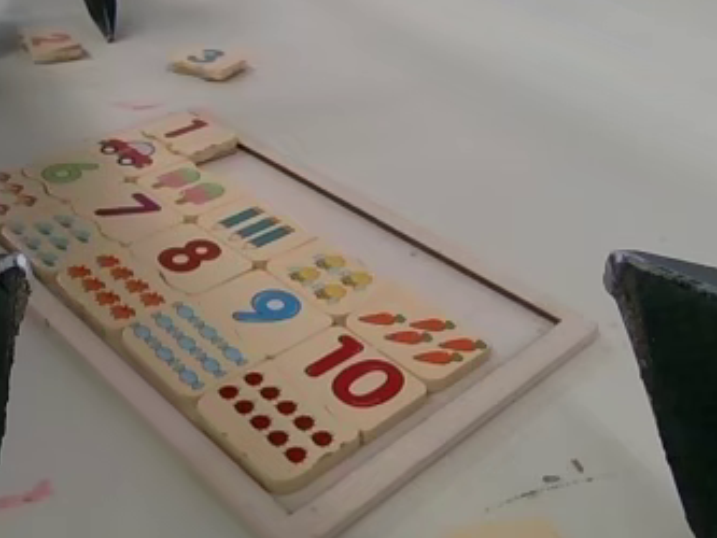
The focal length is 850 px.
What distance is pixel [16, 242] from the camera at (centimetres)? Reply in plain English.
The z-distance from the camera to pixel [16, 242] is 26.5 cm.
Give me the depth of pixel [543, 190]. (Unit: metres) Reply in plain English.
The distance between the lens and pixel [543, 190] is 0.339 m.
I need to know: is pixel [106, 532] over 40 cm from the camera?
No
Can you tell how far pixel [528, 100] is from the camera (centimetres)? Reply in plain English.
Pixel [528, 100] is at a depth of 41.5 cm.
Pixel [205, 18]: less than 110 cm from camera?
Yes
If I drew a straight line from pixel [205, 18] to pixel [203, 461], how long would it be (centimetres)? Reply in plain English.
The direct distance between pixel [205, 18] and pixel [203, 461] works out to 34.5 cm.
